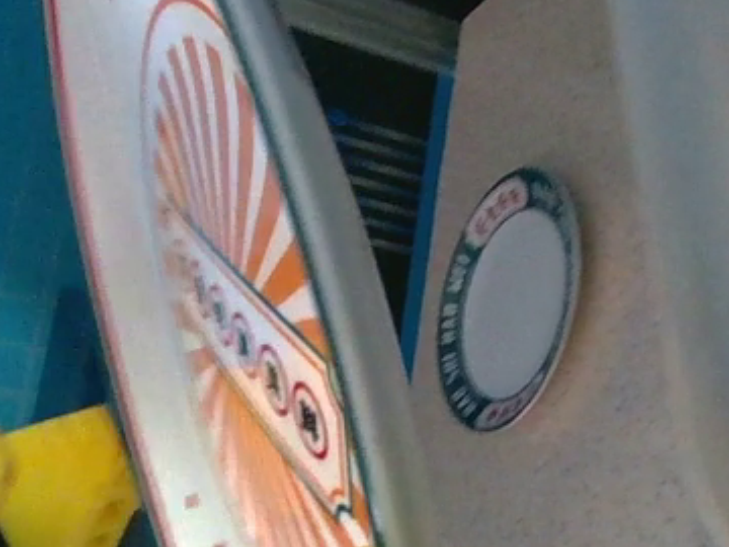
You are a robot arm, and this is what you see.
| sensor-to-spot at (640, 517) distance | 38.0 cm. |
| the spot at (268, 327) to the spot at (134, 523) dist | 13.7 cm. |
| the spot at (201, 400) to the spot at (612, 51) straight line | 40.2 cm. |
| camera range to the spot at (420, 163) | 79.3 cm. |
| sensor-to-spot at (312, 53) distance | 76.6 cm. |
